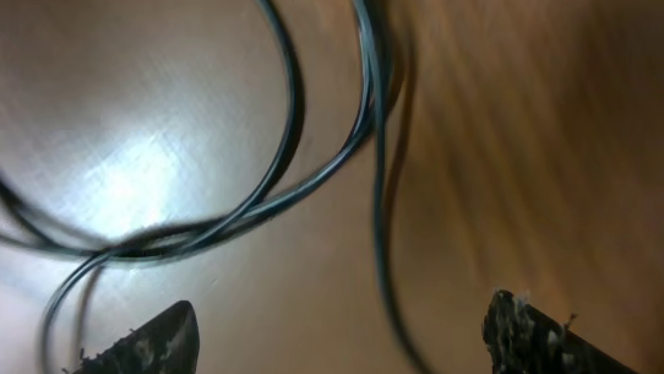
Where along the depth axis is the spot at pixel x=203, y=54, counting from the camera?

About 0.183 m

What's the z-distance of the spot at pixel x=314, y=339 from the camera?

About 0.213 m

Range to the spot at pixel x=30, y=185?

About 0.198 m

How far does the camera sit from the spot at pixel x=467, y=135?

About 0.188 m

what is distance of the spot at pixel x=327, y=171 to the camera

About 0.193 m

